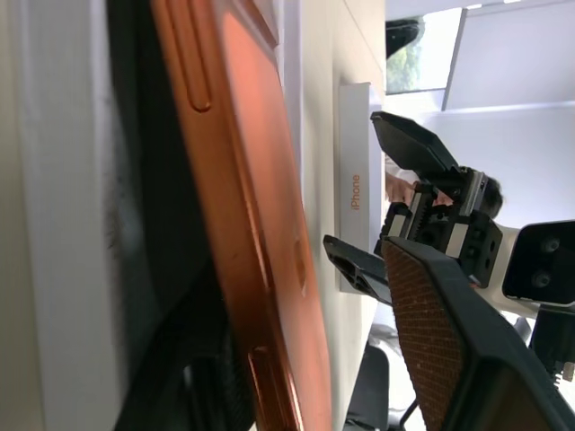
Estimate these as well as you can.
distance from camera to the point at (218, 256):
6.3 cm
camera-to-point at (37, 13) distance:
6.1 cm
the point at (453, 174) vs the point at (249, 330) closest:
the point at (249, 330)
